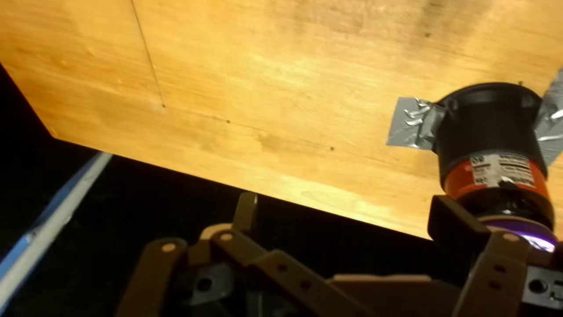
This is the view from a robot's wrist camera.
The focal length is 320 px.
The cup at [494, 173] — depth (cm)? Round it.

25 cm

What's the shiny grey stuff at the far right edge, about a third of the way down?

silver duct tape

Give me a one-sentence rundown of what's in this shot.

A wooden tabletop seen from above with a black cylindrical holder taped to it, a container with an orange label and barcode in or against the holder, and dark gripper parts along the bottom edge.

